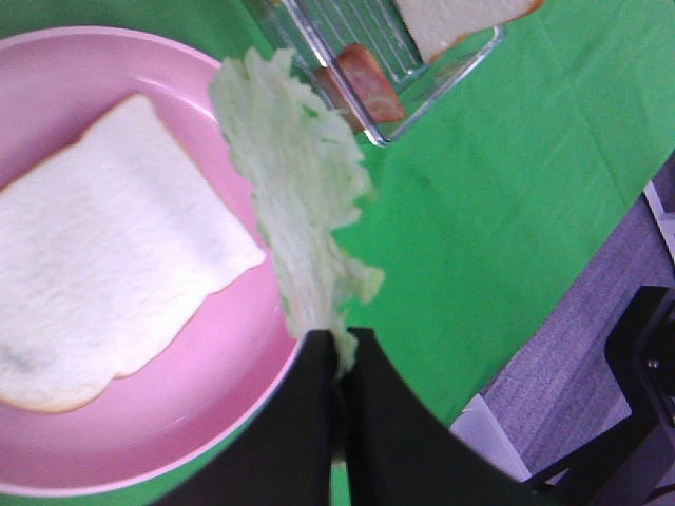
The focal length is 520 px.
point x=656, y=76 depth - 532 millimeters
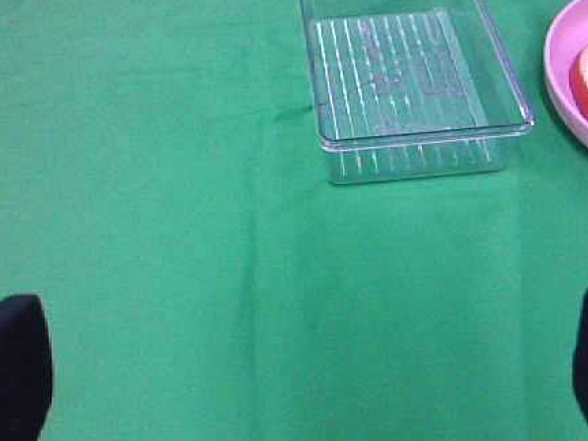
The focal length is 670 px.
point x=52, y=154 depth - 472 millimeters
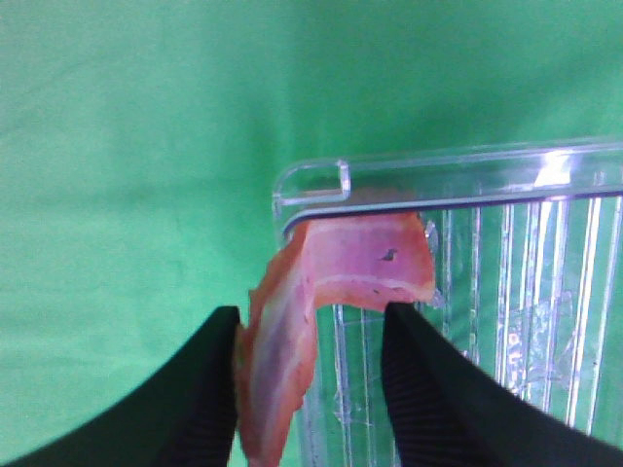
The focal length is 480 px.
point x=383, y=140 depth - 176 millimeters
